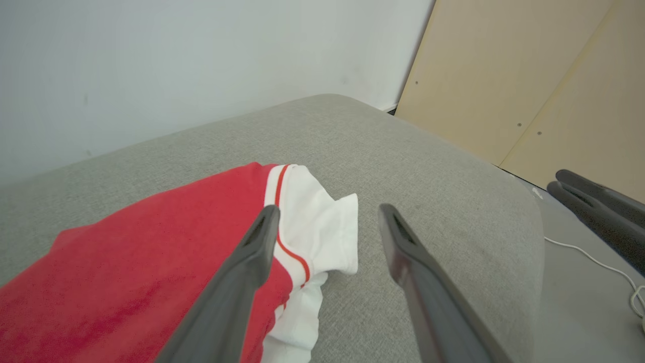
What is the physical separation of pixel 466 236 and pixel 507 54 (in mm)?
1078

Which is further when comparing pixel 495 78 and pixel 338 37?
pixel 495 78

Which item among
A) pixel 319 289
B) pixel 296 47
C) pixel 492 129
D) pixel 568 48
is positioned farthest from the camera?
pixel 492 129

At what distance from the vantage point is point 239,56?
0.535 metres

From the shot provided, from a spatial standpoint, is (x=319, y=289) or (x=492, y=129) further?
(x=492, y=129)

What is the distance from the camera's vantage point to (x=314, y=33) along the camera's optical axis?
662 mm

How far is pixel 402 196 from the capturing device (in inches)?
11.59

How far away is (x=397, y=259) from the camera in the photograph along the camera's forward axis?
0.079 meters

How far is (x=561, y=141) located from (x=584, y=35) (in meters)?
0.407

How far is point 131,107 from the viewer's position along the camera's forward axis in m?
0.428

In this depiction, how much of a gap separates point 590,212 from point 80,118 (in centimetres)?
64.2

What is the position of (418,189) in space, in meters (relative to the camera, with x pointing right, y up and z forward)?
(0.126, -0.020, 0.315)

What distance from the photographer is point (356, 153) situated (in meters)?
0.349

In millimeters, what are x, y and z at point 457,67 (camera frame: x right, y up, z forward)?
(623, 487, 1100)

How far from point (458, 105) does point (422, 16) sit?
0.436 m

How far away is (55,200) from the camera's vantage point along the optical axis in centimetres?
20.8

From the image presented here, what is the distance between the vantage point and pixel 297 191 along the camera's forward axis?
203 mm

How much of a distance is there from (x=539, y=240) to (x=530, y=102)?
38.67 inches

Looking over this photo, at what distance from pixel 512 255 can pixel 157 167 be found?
0.409m

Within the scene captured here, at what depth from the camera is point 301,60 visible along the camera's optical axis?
679 mm

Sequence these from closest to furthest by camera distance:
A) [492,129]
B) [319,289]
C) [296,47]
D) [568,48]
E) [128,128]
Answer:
1. [319,289]
2. [128,128]
3. [296,47]
4. [568,48]
5. [492,129]

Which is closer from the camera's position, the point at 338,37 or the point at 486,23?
the point at 338,37

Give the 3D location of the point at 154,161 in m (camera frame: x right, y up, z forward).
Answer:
(-0.186, 0.015, 0.274)
